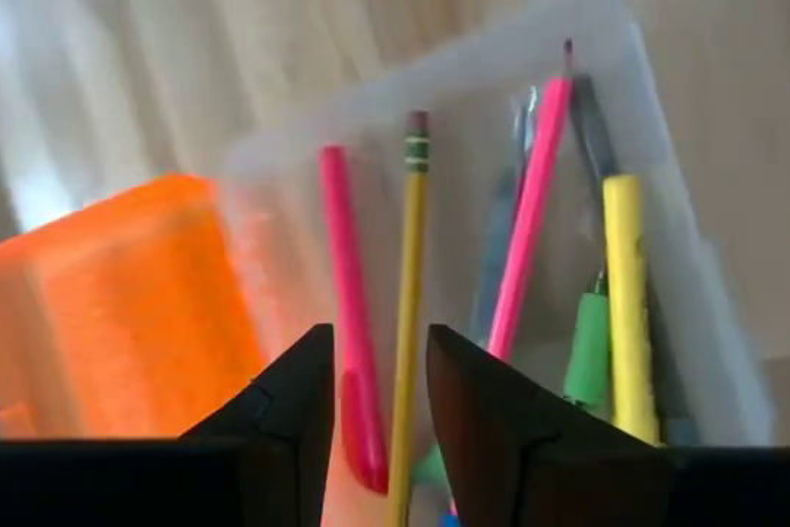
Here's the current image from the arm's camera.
After turning the image a quarter turn counterclockwise, would the yellow pencil at column 417, row 139 sit below or above the bright orange lid at column 111, row 324?
Answer: above
If the arm must approach the yellow pencil at column 417, row 139 from the side without crossing over the yellow pen at column 635, row 415 in the image, should it come from the right or left?
Answer: left
Towing the yellow pen at column 635, row 415 and the bright orange lid at column 111, row 324 away from the lens together, is the bright orange lid at column 111, row 324 the trailing one?
Answer: no
If the yellow pen at column 635, row 415 were shoved sideways into the bright orange lid at column 111, row 324, which side of the yellow pen at column 635, row 415 would take the hit, left or right, as the camera sees it?
Answer: left
Would a depth camera at this viewpoint give the bright orange lid at column 111, row 324 a lesser depth reading than the yellow pen at column 635, row 415?
Answer: no
